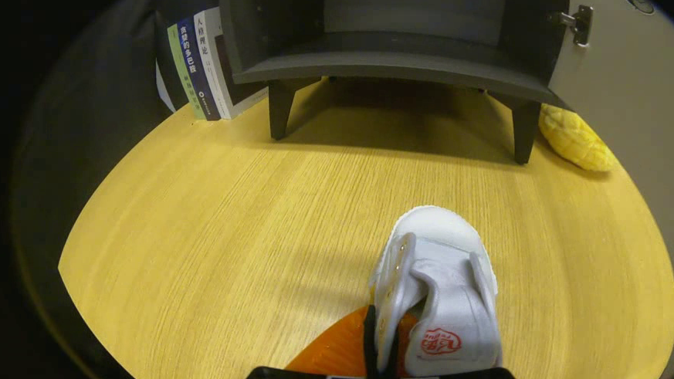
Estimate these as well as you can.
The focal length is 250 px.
Depth reading at point (577, 157)? I need it in m.
=> 0.232
How far does point (354, 194) lie from the point of view of this shot? I need it in m.
=> 0.255
Find the shoe cabinet and give the pixel. Not visible? Then just say "unknown".
=> (394, 24)
